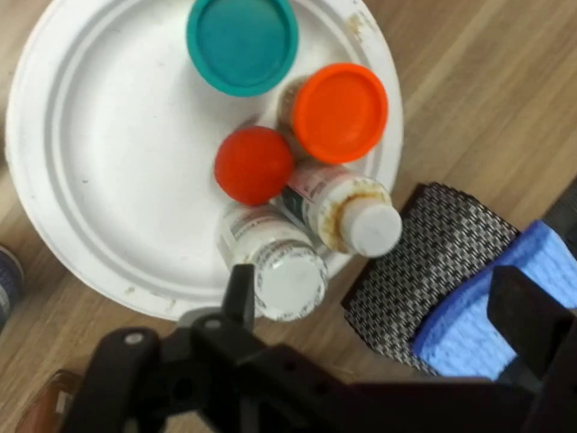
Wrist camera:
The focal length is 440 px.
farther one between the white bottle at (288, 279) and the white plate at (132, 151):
white plate
